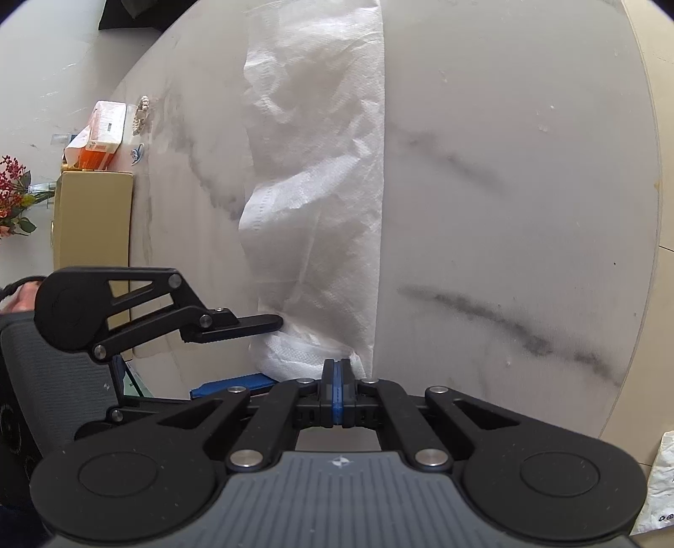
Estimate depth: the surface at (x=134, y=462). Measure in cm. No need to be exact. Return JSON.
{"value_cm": 5}
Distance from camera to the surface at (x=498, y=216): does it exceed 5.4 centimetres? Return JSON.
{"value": true}
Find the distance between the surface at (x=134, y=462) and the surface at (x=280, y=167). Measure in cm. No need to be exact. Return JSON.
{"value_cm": 17}
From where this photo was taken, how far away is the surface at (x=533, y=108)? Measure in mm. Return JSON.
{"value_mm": 99}
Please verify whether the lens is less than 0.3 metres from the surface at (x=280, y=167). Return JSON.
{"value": true}
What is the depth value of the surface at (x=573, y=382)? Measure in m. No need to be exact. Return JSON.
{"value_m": 0.10}
